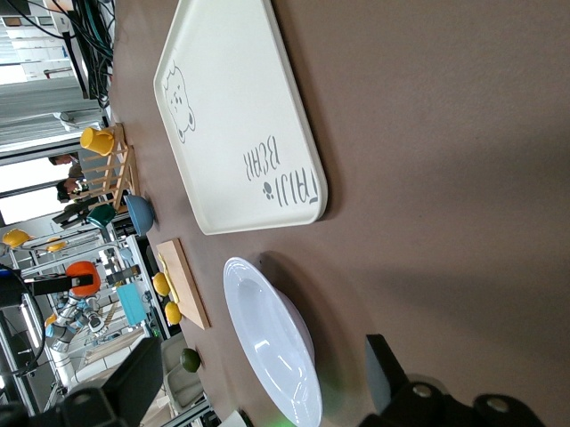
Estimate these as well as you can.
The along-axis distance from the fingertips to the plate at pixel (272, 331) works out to 289 millimetres.
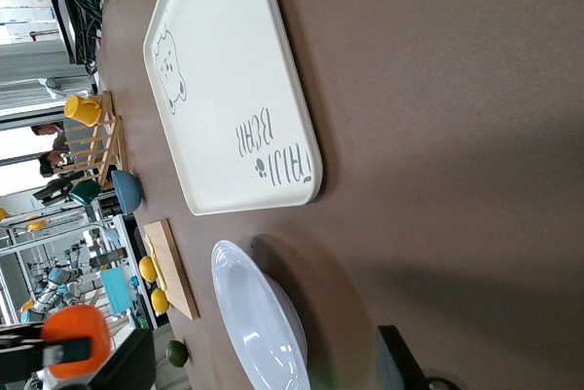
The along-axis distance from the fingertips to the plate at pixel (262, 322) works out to 289 millimetres.
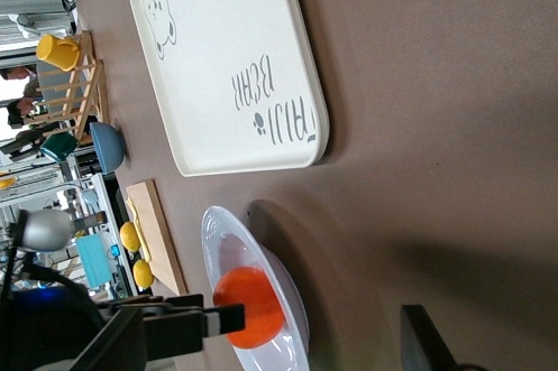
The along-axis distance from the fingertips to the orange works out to 223 millimetres.
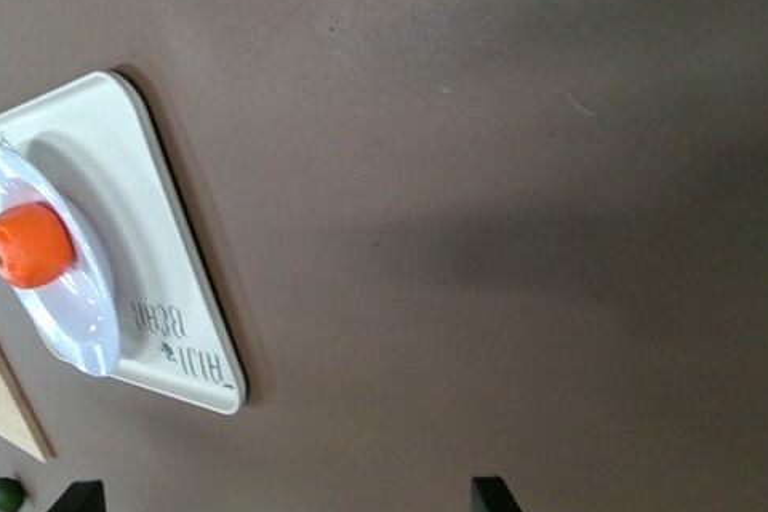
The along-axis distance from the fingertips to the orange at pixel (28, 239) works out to 362 millimetres.
